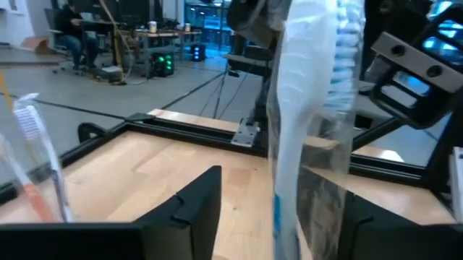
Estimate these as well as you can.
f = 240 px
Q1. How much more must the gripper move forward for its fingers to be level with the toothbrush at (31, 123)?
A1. 108 millimeters

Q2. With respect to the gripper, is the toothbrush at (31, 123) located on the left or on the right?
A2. left

